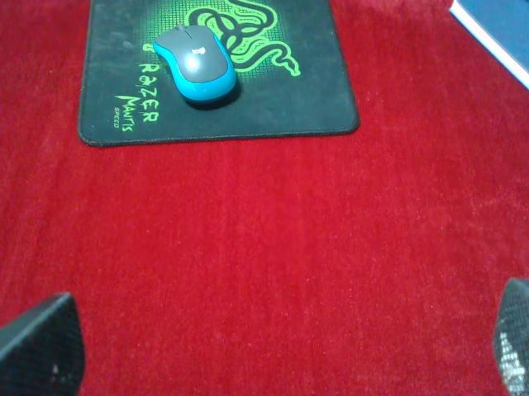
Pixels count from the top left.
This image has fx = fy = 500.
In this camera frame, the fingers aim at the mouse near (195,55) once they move up.
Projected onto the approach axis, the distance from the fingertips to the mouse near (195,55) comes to 34.6 cm.
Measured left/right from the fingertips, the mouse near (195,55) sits 6.5 cm to the left.
